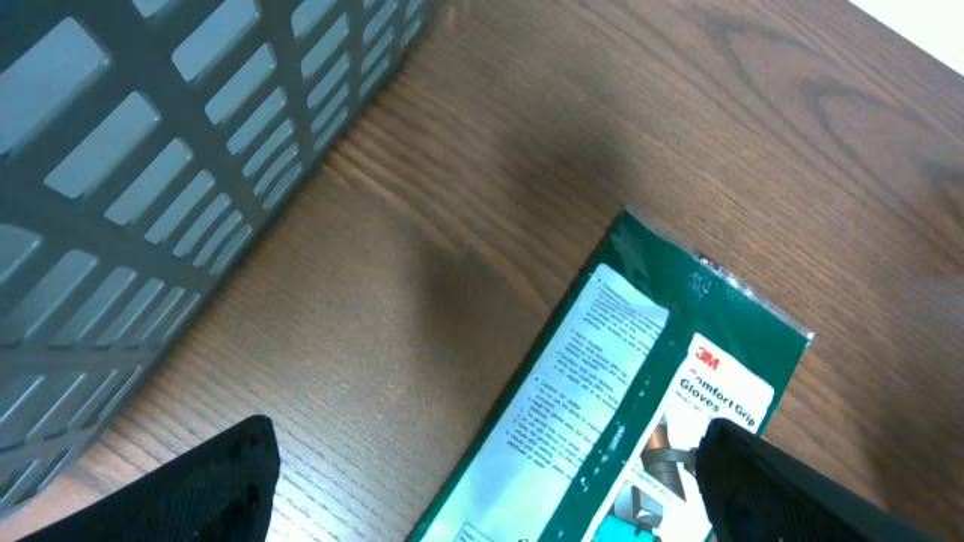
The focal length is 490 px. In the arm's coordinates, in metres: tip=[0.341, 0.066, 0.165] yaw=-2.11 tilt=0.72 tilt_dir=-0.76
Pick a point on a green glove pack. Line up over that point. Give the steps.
Green glove pack: at (668, 353)
Spot straight below the gripper: (420, 412)
Error right in the image ≈ 0.138 m
Error up in the image ≈ 0.034 m
Image right, in the arm's axes = (cos(yaw), sin(yaw)) = (cos(-2.11), sin(-2.11)) = (-0.513, -0.858)
Image up, in the arm's axes = (-sin(yaw), cos(yaw)) = (0.858, -0.513)
Move = error right × image right + error up × image up = 0.138 × (-0.513, -0.858) + 0.034 × (0.858, -0.513) = (-0.042, -0.136) m
Target = tip + move = (0.341, 0.066) + (-0.042, -0.136) = (0.299, -0.070) m
Distance to move = √((-0.042)² + (-0.136)²) = 0.142 m
Lined up to begin with (within 0.02 m)? 0.142 ≥ 0.02, so no
